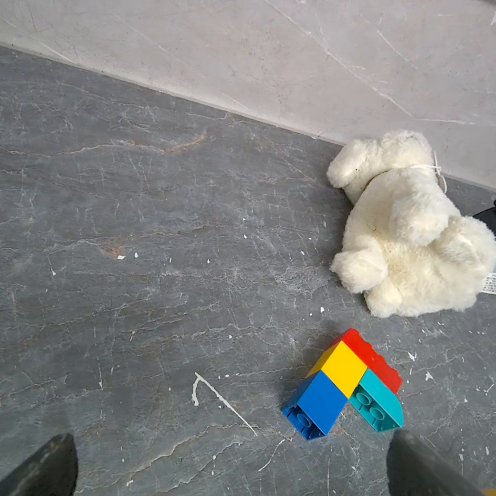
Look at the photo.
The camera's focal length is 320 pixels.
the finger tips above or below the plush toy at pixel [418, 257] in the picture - Below.
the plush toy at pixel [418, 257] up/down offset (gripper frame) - 4.9 centimeters down.
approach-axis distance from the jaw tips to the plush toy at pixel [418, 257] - 24.4 centimeters.
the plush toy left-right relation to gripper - Right.
